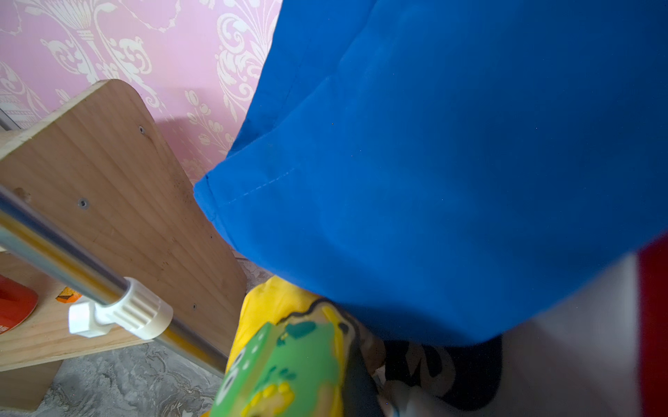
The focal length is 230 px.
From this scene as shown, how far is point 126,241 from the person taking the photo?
0.254 meters

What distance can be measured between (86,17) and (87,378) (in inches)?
24.84

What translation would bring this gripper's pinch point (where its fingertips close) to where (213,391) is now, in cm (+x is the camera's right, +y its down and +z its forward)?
(-24.0, 29.6, 36.9)

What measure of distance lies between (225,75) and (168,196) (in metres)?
0.191

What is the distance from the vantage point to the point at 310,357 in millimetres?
63

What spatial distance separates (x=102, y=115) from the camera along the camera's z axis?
24.7cm

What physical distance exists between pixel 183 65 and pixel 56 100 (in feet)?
0.985

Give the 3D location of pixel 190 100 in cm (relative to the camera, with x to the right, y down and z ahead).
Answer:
(-24.3, -16.4, 39.7)

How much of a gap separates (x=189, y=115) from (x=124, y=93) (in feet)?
0.450

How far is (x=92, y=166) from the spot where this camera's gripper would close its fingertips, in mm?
283

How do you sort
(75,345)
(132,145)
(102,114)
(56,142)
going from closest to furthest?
(56,142), (102,114), (132,145), (75,345)

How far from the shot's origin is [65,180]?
7.89 inches

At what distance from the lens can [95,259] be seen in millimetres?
151

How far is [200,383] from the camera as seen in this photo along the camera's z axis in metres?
0.475

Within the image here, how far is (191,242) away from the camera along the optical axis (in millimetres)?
382

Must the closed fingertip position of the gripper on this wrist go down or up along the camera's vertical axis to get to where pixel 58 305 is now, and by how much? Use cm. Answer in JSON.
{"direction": "down", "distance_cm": 9.9}

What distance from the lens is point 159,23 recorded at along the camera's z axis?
32.4 cm

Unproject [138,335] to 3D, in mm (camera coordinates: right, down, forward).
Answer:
(-156, 97, 186)

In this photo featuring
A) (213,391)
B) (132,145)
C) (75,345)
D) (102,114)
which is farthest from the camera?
(213,391)

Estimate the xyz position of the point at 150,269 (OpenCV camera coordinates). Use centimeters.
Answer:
(-22.3, 7.4, 28.4)

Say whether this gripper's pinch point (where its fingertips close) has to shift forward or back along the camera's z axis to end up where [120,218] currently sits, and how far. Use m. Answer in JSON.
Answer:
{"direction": "forward", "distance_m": 0.156}

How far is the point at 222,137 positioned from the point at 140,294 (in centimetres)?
32.5

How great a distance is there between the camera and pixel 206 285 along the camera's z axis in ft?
1.345

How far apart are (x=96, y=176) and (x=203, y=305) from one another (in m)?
0.244

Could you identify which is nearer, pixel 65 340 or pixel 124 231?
pixel 124 231

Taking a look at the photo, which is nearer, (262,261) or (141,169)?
(262,261)

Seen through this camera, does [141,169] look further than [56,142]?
Yes
